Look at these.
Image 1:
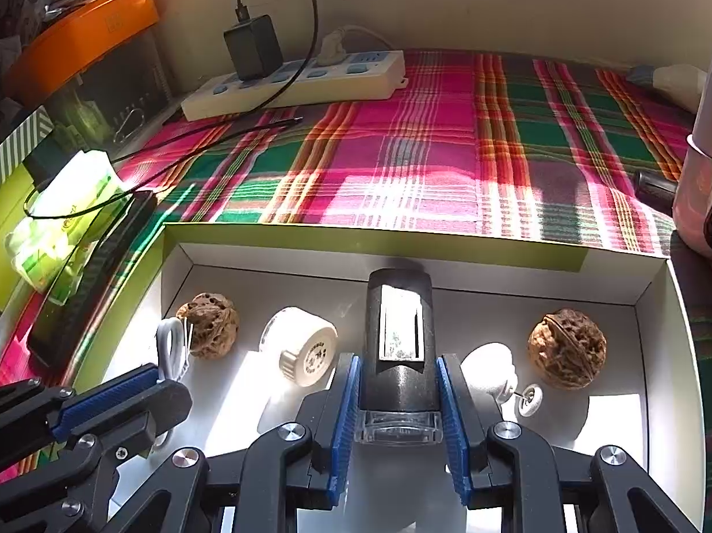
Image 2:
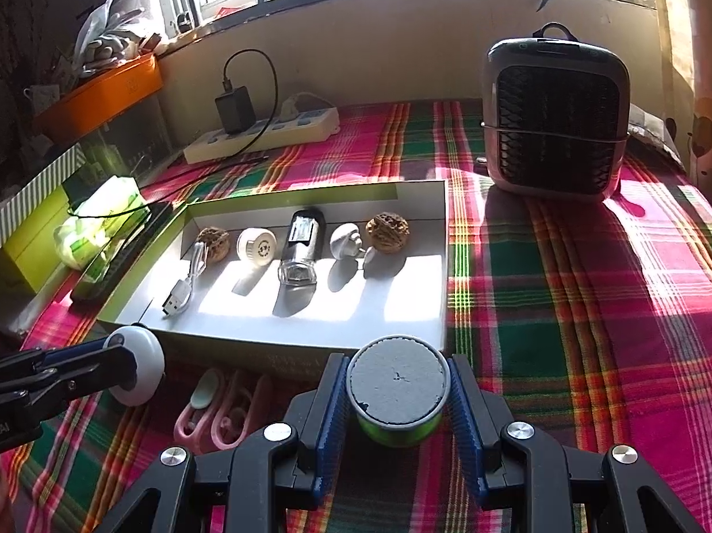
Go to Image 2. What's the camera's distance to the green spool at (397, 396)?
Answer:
10.5 centimetres
